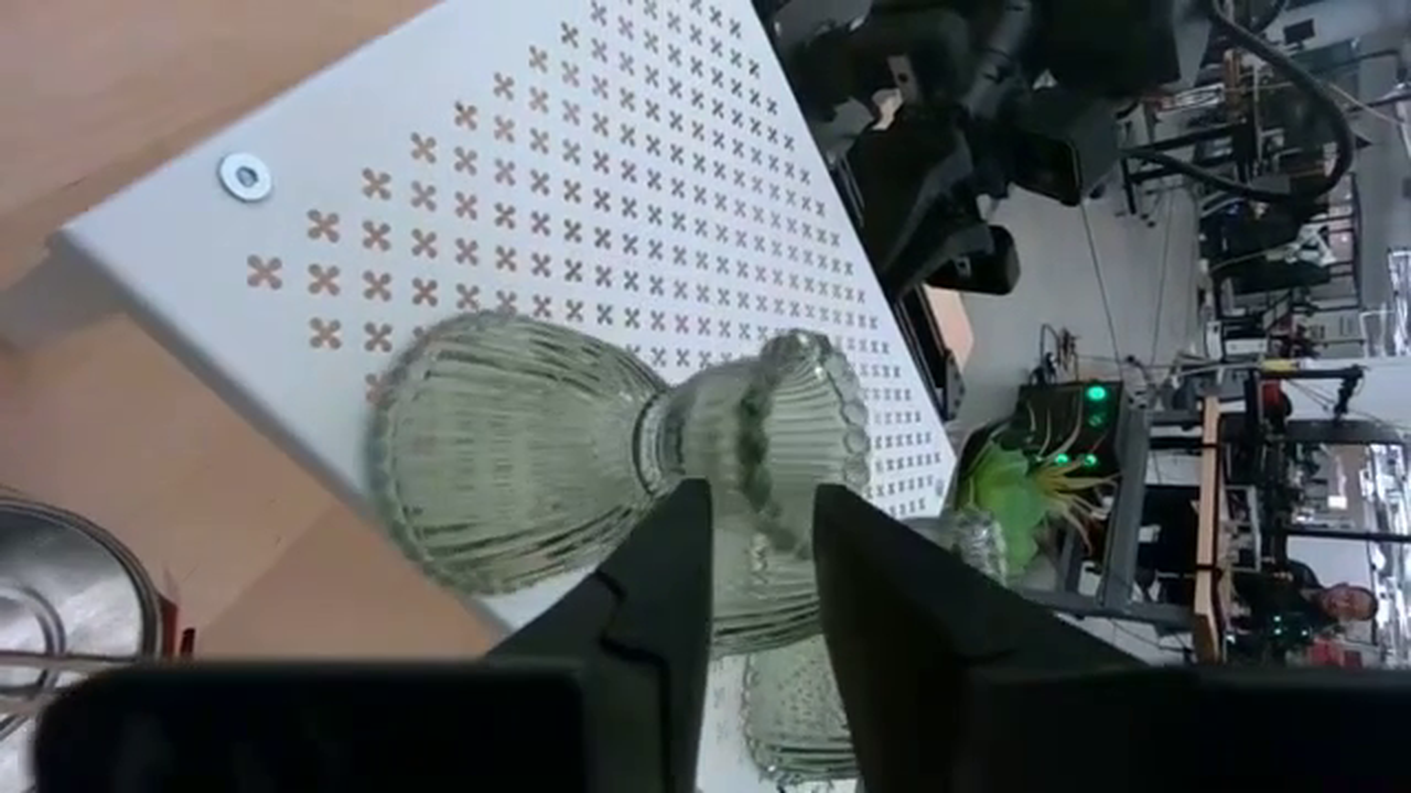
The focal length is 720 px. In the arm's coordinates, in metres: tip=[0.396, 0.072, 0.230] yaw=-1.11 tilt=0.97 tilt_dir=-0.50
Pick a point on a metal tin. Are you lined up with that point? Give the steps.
Metal tin: pixel (80, 602)
Spot straight below the gripper: (472, 507)
Offset right in the picture ≈ -0.054 m
Offset up in the picture ≈ -0.023 m
Picture right, in the arm's axes = (cos(yaw), sin(yaw)) = (cos(-1.11), sin(-1.11)) = (0.445, -0.896)
Picture up, in the arm's axes = (-sin(yaw), cos(yaw)) = (0.896, 0.445)
Move = offset right × picture right + offset up × picture up = -0.054 × (0.445, -0.896) + (-0.023) × (0.896, 0.445) = (-0.045, 0.038) m
Goal = tip + move = (0.396, 0.072) + (-0.045, 0.038) = (0.351, 0.110) m
Distance to move = √((-0.045)² + 0.038²) = 0.059 m
Lined up (within 0.02 m)? 0.059 ≥ 0.02, so no
